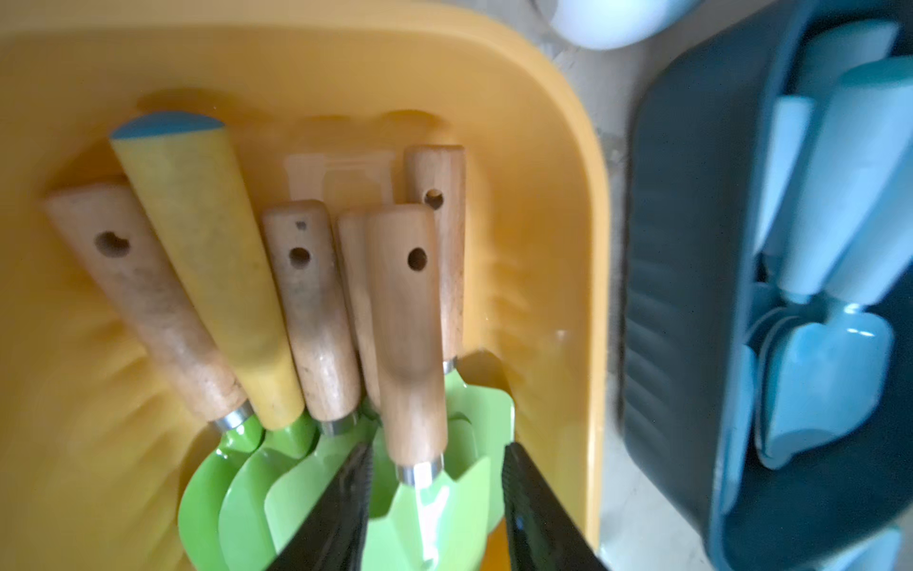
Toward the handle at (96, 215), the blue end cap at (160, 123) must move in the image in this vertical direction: down.
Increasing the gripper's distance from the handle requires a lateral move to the right.
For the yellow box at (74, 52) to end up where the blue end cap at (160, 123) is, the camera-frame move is 0.1 cm right, 0.5 cm down and 1.8 cm forward.
